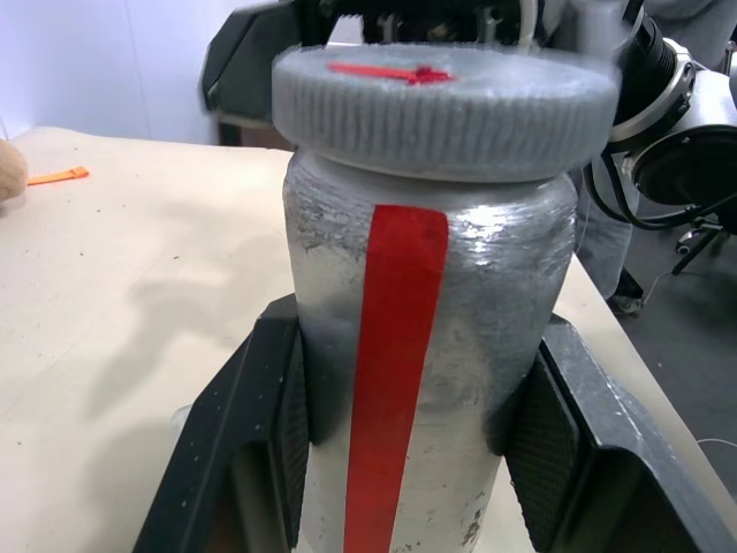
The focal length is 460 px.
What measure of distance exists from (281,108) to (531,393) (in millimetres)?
58

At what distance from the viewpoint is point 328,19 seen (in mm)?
130

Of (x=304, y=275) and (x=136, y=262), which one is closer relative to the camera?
(x=304, y=275)

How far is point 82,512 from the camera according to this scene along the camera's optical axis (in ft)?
0.685

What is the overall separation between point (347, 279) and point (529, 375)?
0.034 metres

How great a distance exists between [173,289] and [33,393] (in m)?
0.119

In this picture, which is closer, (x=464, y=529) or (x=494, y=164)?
(x=494, y=164)

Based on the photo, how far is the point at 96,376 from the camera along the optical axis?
28.0 cm

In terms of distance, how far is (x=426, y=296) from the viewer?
2.31 inches

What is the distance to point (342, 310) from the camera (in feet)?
0.208

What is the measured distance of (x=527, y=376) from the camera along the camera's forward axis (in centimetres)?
7.2

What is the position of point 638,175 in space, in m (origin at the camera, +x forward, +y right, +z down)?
(0.277, 0.166, -0.063)

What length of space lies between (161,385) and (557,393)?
10.54 inches

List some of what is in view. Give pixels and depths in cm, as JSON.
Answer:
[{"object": "jar", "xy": [426, 380], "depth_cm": 6.4}]

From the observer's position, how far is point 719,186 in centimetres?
26.4

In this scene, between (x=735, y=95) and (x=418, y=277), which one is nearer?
(x=418, y=277)

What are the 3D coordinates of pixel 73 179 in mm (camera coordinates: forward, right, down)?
(516, -340, -114)

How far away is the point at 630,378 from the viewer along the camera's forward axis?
329 millimetres
